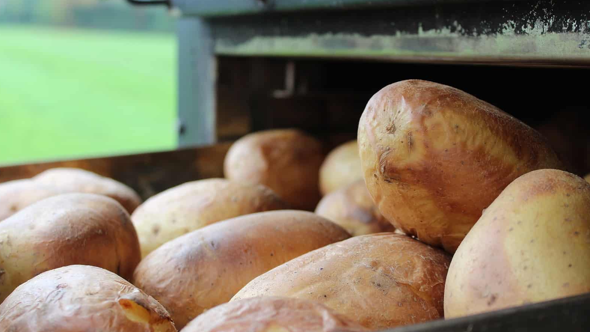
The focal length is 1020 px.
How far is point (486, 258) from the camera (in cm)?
43.4
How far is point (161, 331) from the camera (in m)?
0.464
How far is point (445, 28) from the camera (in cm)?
53.6
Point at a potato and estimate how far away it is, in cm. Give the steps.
Pixel: (363, 280)
Edge pixels: (234, 295), (445, 280)
Span in pixels = sqrt((445 - 234)^2 + (295 - 280)^2) = 212 px
Real span ≈ 10.3 cm
Depth = focal length * real span / span in pixels = 1020 * 10.3 / 212 = 49.6 cm
